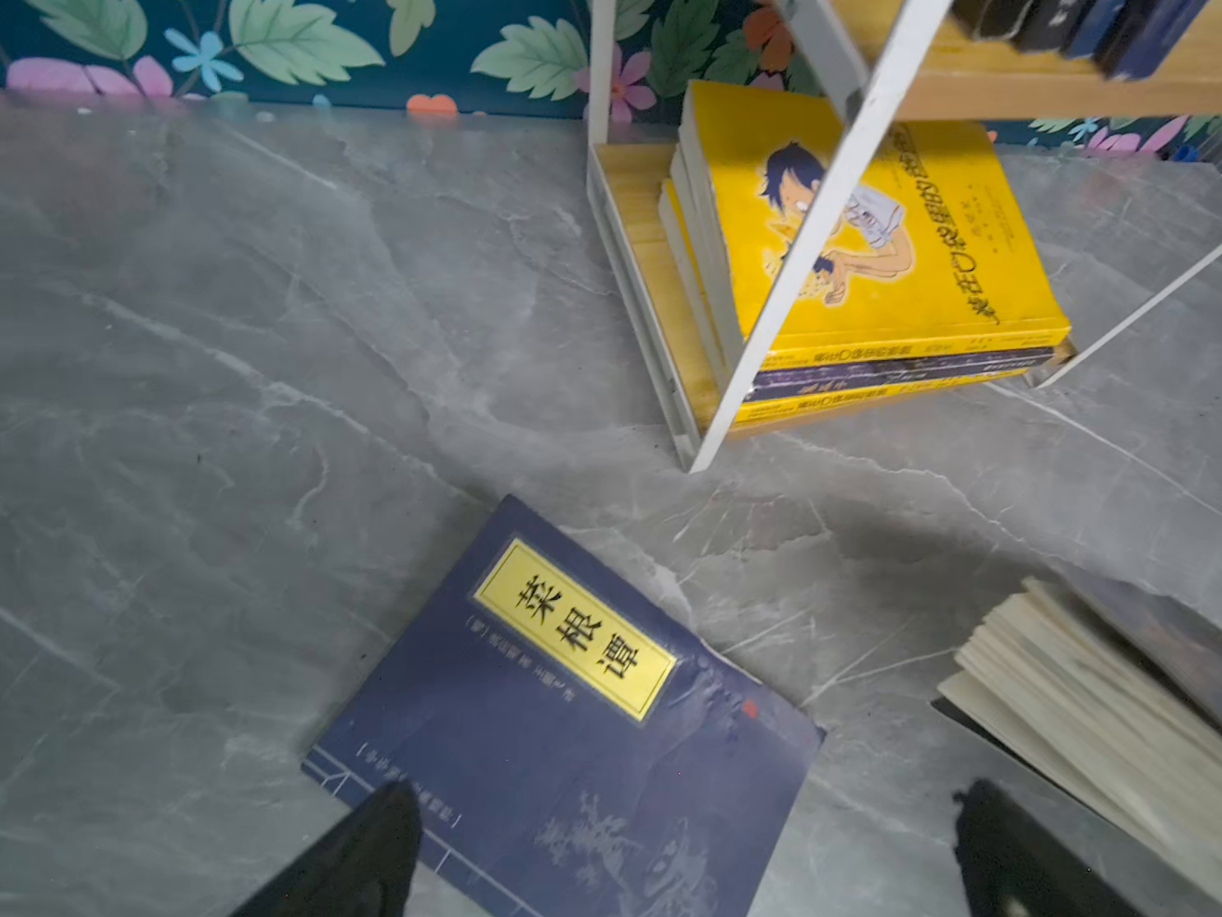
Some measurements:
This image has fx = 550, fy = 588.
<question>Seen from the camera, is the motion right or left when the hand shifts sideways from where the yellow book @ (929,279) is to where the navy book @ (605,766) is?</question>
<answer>left</answer>
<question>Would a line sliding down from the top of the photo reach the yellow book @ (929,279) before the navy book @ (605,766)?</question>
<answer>yes</answer>
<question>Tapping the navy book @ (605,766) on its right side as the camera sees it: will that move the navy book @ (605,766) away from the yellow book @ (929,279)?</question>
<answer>yes</answer>
